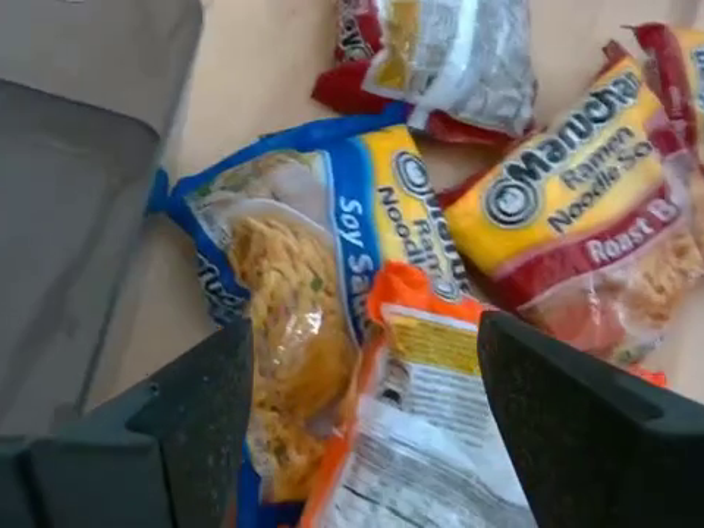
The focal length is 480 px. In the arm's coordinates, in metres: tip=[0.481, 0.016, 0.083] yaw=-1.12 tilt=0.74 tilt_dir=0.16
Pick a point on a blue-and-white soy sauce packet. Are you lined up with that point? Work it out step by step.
Blue-and-white soy sauce packet: at (299, 279)
Spot straight below the gripper: (303, 372)
Gap right in the picture ≈ -0.004 m
Gap up in the picture ≈ 0.029 m
Picture right, in the arm's axes = (cos(yaw), sin(yaw)) = (cos(-1.12), sin(-1.12)) = (0.436, -0.900)
Picture up, in the arm's axes = (-sin(yaw), cos(yaw)) = (0.900, 0.436)
Move = gap right · picture right + gap up · picture up = -0.004 · (0.436, -0.900) + 0.029 · (0.900, 0.436) = (0.024, 0.016) m
New position = tip + move = (0.481, 0.016) + (0.024, 0.016) = (0.505, 0.032) m
Length of the move = √(0.024² + 0.016²) = 0.029 m
Lined up (within 0.02 m)? 0.029 ≥ 0.02, so no
